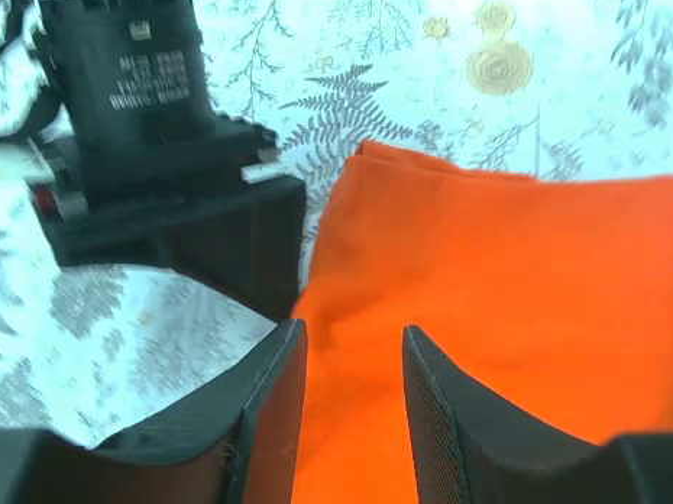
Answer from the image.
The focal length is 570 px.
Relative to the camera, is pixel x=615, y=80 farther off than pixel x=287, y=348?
Yep
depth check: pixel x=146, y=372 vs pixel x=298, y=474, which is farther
It would be pixel x=146, y=372.
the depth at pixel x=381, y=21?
Around 15.9 inches.
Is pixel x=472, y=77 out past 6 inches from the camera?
Yep
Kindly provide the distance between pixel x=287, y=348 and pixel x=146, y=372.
About 10.6 inches.
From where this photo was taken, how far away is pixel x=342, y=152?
Maybe 14.8 inches.
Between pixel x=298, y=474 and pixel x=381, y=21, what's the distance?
Straight line: 12.0 inches.
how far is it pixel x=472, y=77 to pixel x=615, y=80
I'd say 3.4 inches.
